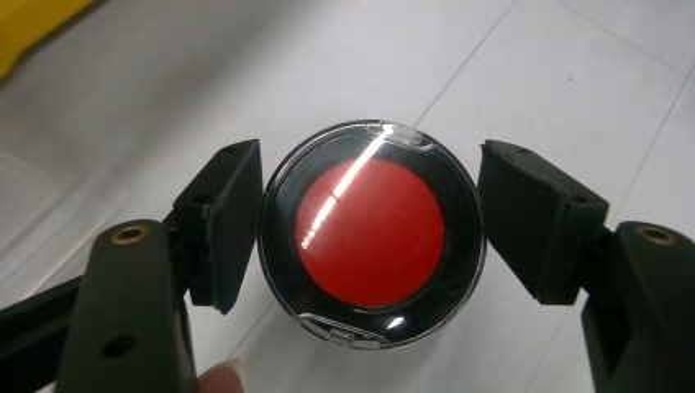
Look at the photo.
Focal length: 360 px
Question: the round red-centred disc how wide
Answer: approximately 3.6 centimeters

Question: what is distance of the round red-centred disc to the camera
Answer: approximately 8.8 centimeters

